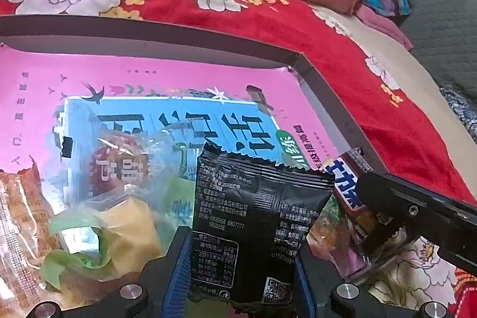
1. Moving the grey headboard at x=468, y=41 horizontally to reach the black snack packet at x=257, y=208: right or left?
Left.
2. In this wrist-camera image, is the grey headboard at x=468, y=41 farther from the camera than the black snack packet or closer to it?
Farther.
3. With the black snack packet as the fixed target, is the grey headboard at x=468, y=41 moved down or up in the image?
Down.
